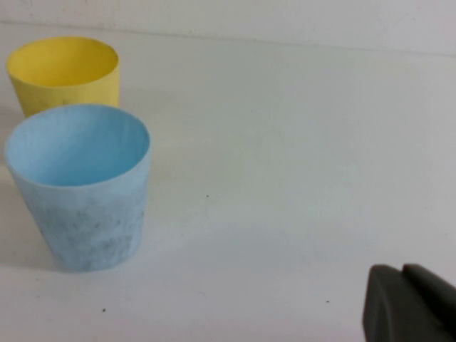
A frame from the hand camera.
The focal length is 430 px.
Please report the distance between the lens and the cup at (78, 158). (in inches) The cup at (78, 158) sits about 11.0 inches away.
